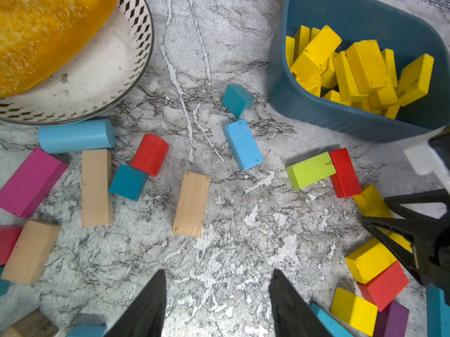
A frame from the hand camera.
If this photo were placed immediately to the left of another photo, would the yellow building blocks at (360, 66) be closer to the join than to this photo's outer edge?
Yes
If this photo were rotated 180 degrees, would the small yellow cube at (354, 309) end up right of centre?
No
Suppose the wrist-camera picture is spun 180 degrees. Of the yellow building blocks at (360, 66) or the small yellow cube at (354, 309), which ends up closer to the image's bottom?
The yellow building blocks
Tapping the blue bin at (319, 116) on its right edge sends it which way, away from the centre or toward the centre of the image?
Toward the centre
